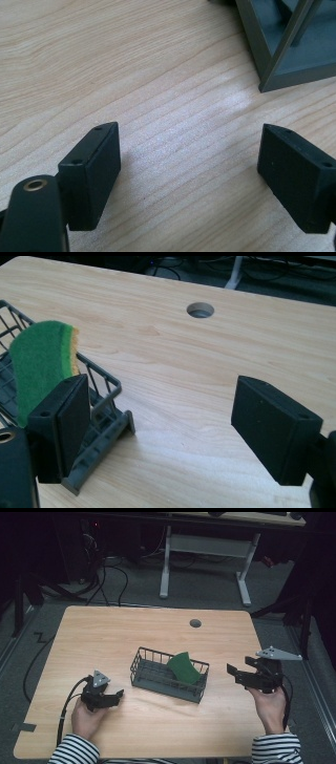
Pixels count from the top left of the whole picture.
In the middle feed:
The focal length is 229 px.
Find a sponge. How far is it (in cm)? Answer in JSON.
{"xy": [39, 367], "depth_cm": 20.8}
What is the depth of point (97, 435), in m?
0.24
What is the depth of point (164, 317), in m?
0.41
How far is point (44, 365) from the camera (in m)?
0.20
